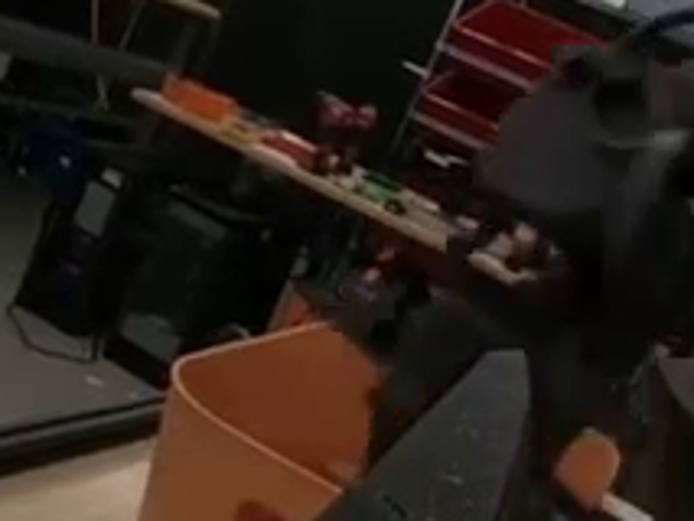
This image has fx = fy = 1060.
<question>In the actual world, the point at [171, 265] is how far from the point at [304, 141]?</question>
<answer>65.7 cm</answer>
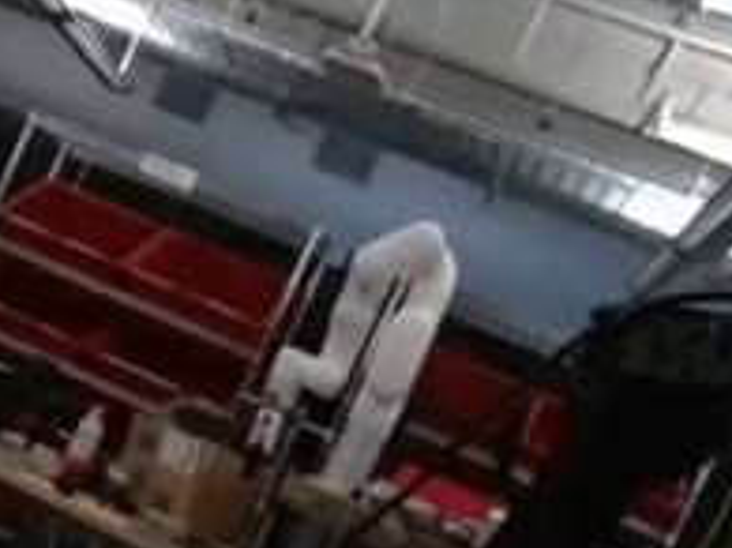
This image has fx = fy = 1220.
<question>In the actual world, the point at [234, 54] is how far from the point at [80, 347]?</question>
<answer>143.1 cm</answer>
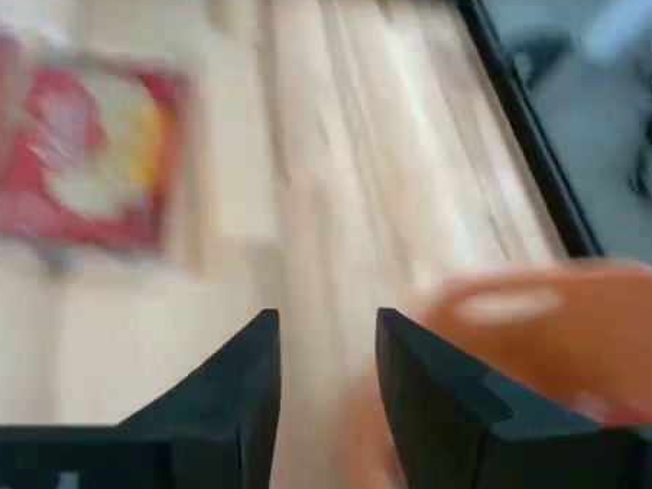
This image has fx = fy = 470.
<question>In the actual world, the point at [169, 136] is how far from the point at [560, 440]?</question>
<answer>32.6 cm</answer>
